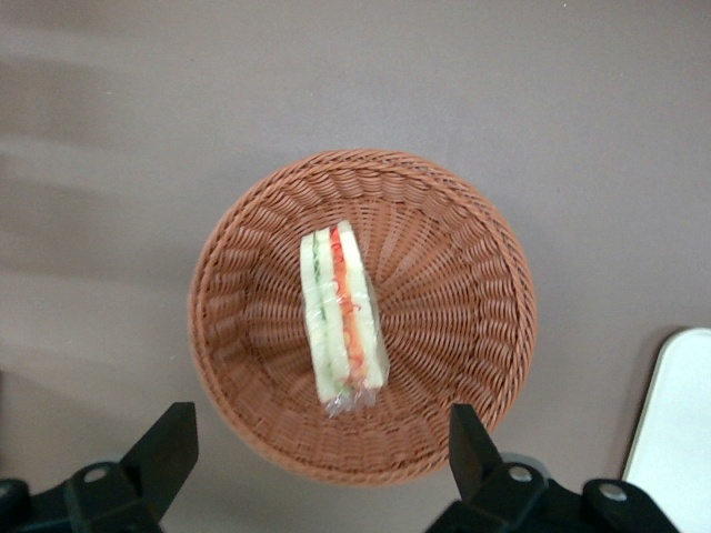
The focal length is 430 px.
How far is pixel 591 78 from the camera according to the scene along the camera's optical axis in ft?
1.252

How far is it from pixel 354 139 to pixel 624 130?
0.803 ft

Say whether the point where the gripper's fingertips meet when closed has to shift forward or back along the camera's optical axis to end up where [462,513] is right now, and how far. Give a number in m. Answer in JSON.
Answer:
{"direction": "back", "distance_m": 0.079}

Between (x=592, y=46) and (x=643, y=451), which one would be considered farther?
(x=643, y=451)

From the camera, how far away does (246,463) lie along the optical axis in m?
0.442

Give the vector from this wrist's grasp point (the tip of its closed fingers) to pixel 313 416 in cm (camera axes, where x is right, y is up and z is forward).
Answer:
(-3.1, -8.7, 25.2)

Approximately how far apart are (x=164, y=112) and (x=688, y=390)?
564 mm

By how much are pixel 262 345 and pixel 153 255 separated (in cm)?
13.6

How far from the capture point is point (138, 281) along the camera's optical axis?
41.6cm

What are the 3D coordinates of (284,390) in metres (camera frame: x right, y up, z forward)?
(-0.071, -0.114, 0.417)

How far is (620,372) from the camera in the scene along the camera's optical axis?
16.59 inches

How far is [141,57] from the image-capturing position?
38.5 centimetres

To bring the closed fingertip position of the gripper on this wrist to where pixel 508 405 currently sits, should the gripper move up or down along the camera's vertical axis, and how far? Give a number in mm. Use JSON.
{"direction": "down", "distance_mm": 62}

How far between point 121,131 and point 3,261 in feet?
0.570

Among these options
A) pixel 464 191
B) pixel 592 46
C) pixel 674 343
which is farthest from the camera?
pixel 674 343

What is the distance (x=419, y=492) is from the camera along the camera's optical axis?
0.444 meters

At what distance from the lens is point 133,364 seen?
0.428m

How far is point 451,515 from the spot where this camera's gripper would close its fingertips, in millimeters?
86

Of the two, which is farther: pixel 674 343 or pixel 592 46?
pixel 674 343

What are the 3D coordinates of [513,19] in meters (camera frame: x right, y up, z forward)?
(0.136, 0.222, 0.376)

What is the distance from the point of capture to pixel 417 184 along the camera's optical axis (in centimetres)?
34.9

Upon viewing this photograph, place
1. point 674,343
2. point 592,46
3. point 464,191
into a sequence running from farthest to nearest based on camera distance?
point 674,343 > point 592,46 > point 464,191

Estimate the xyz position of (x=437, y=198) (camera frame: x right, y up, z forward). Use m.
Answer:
(0.065, 0.061, 0.354)

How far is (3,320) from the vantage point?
423 mm

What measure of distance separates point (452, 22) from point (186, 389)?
1.401ft

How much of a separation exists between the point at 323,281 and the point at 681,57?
37.0 cm

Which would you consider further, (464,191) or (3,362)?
(3,362)
